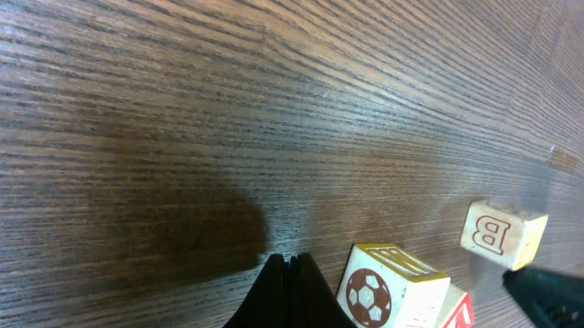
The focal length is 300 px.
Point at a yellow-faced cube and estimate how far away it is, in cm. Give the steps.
Pixel: (392, 290)
Opposite edges: (344, 275), (440, 307)
Span in the image = sqrt((440 - 344)^2 + (307 - 275)^2) = 101 px
Actual span ≈ 3.9 cm
Depth = focal length * actual span / span in the image = 300 * 3.9 / 101 = 11.6 cm
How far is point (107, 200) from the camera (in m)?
0.071
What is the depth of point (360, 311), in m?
0.116
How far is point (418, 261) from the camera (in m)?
0.124
